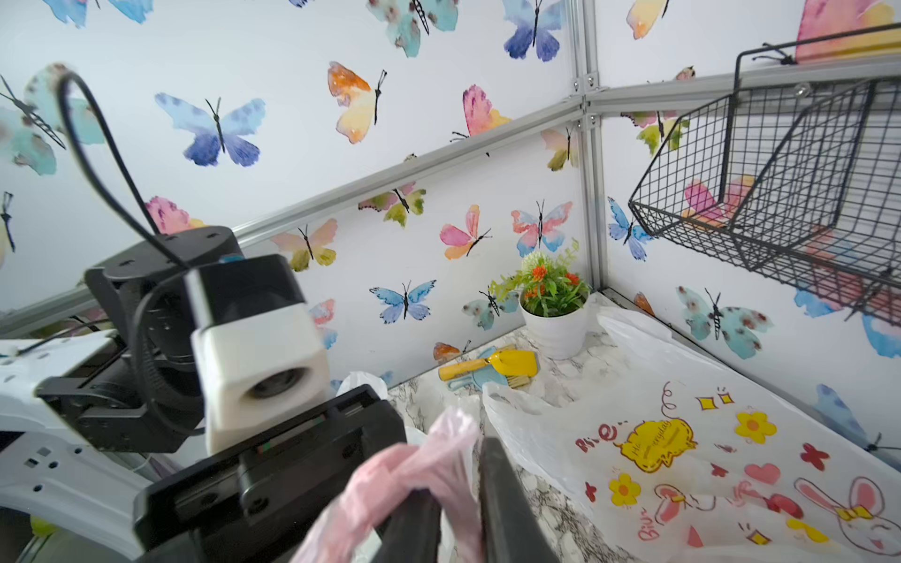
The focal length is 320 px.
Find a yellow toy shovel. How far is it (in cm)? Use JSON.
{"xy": [514, 362], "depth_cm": 62.3}
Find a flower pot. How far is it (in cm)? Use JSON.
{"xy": [558, 333], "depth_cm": 56.8}
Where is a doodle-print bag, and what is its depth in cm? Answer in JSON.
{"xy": [699, 470], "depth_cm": 34.4}
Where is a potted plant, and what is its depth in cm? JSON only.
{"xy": [552, 290], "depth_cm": 51.9}
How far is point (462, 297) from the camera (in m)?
0.727
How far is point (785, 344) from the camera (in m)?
0.435
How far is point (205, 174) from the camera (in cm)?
50.7
